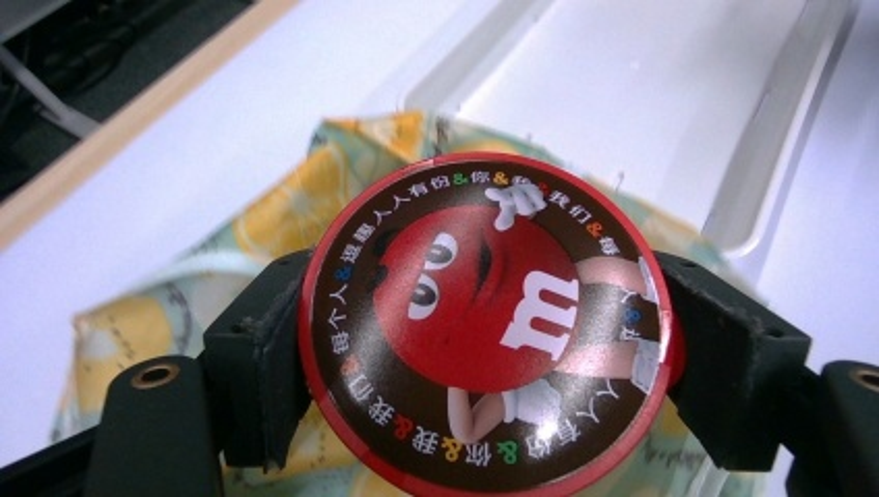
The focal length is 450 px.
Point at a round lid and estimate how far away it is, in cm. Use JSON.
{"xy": [486, 311], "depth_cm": 7.3}
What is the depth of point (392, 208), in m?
0.08
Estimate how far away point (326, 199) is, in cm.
17.6
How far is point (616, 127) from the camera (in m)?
0.30
